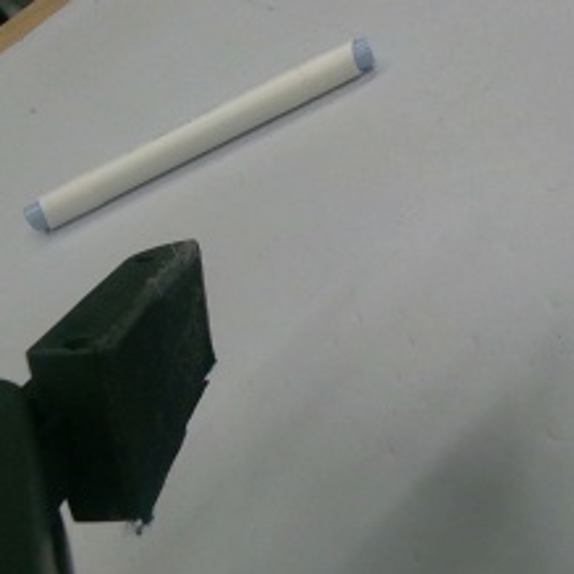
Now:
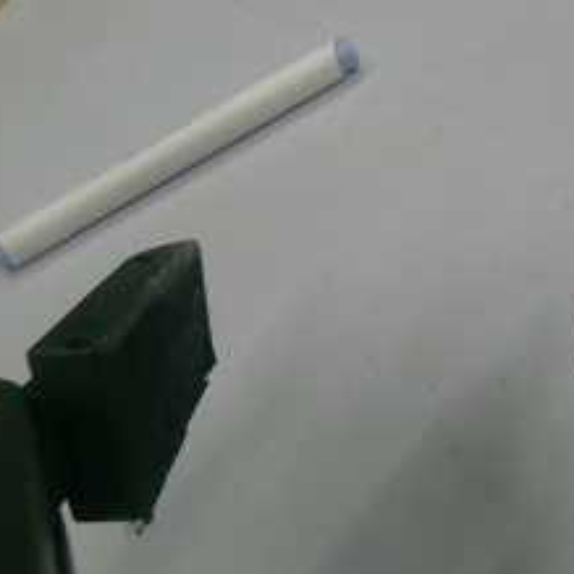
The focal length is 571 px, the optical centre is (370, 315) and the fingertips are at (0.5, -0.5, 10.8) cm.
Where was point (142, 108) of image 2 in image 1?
[178, 97]
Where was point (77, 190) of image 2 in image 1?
[113, 161]
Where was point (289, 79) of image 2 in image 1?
[309, 73]
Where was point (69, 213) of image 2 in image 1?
[105, 182]
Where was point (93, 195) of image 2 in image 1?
[126, 167]
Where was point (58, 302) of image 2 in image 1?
[88, 260]
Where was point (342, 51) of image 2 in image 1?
[358, 50]
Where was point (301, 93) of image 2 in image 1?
[320, 86]
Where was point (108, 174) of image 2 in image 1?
[141, 149]
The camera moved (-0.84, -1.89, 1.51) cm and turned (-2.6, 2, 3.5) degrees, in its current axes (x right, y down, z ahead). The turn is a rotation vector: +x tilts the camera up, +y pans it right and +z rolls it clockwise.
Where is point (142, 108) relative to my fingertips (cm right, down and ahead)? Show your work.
Match in image 1: (178, 97)
Lens distortion: small
Without the rotation = (178, 97) rotated by (2.6, -2, -3.5) degrees = (138, 77)
Shift in y = 77 − 108 = -31 px
Pixels from centre = 77 − 315 = -238 px
Depth = (focal length × move down − pixels from centre × move ahead) ÷ shift = (571 × (-1.89) − (-238) × 1.51) ÷ (-31) = (-1079.19 − (-359.38)) ÷ (-31) = -719.81 ÷ (-31) = 23.2 cm
Right of the camera = (x − centre x) × depth ÷ focal length = (142 − 370) × 23.2 ÷ 571 = -9.3 cm
Down from the camera = (y − centre y) × depth ÷ focal length = (108 − 315) × 23.2 ÷ 571 = -8.4 cm
From the fingertips = (right, down, depth) − fingertips = (-9.3, -8.4, 23.2) − (0.5, -0.5, 10.8) = (-9.8, -7.9, 12.4) cm
Would closing now pinch that exact spot? no
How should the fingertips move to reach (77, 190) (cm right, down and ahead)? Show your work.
Match in image 1: (113, 161)
Lens distortion: small
Without the rotation = (113, 161) rotated by (2.6, -2, -3.5) degrees = (75, 147)
Shift in y = 147 − 190 = -43 px
Pixels from centre = 147 − 315 = -168 px
Depth = (focal length × move down − pixels from centre × move ahead) ÷ shift = (571 × (-1.89) − (-168) × 1.51) ÷ (-43) = (-1079.19 − (-253.68)) ÷ (-43) = -825.51 ÷ (-43) = 19.2 cm
Right of the camera = (x − centre x) × depth ÷ focal length = (77 − 370) × 19.2 ÷ 571 = -9.9 cm
Down from the camera = (y − centre y) × depth ÷ focal length = (190 − 315) × 19.2 ÷ 571 = -4.2 cm
From the fingertips = (right, down, depth) − fingertips = (-9.9, -4.2, 19.2) − (0.5, -0.5, 10.8) = (-10.4, -3.7, 8.4) cm
Would closing now pinch that exact spot? no
